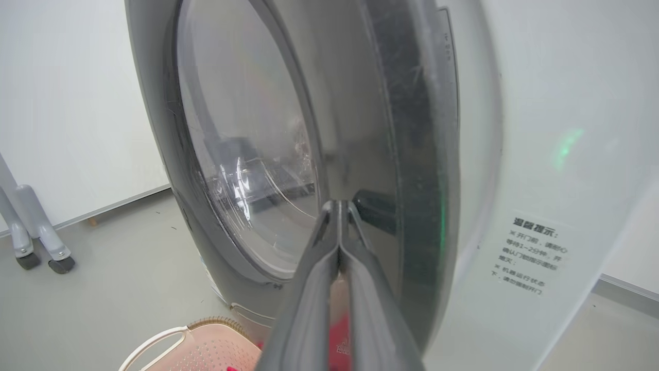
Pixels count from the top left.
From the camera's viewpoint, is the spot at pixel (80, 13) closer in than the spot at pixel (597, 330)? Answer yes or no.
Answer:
No.
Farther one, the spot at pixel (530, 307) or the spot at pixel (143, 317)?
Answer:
I'd go with the spot at pixel (143, 317).
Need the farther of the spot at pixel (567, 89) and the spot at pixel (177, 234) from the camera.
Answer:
I think the spot at pixel (177, 234).
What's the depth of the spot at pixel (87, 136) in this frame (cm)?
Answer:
About 77.7 cm.
